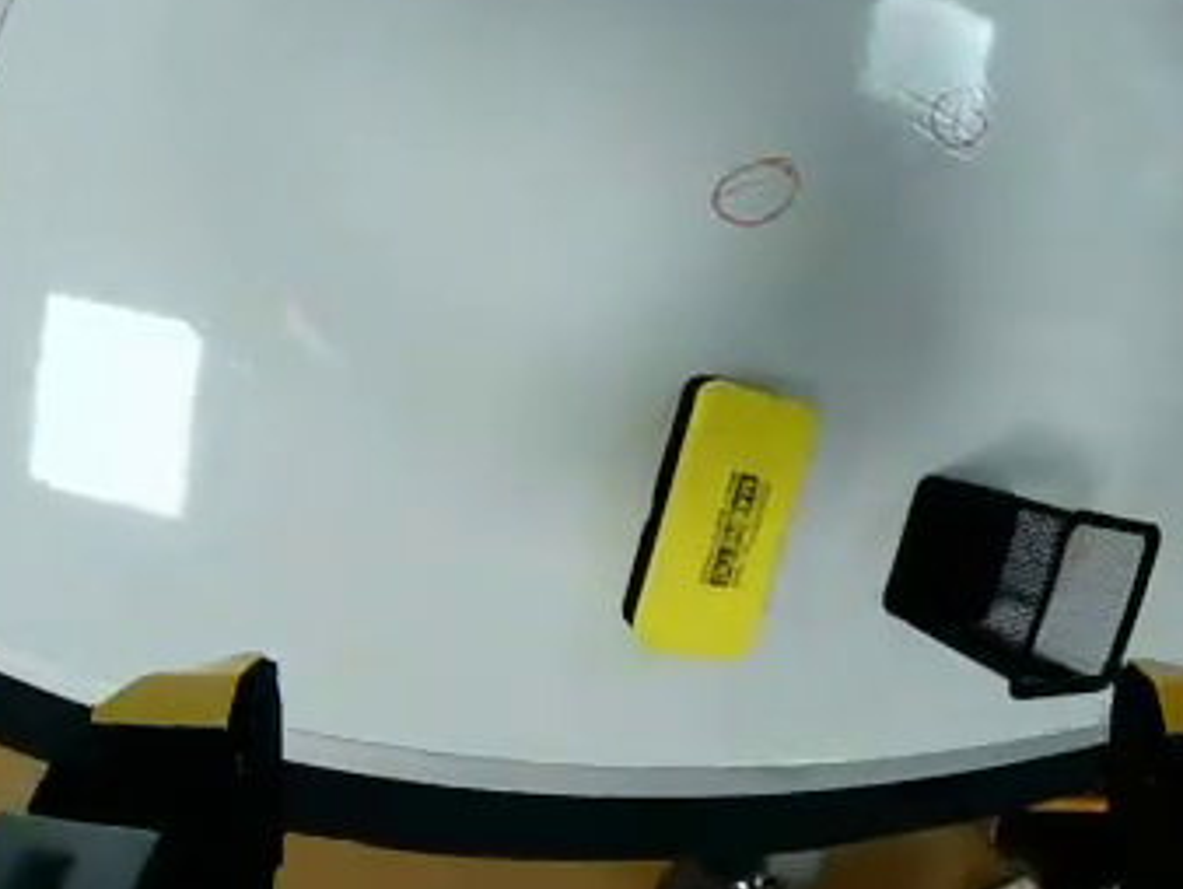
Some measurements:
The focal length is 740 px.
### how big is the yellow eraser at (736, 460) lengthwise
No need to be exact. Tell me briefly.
11 centimetres, roughly.

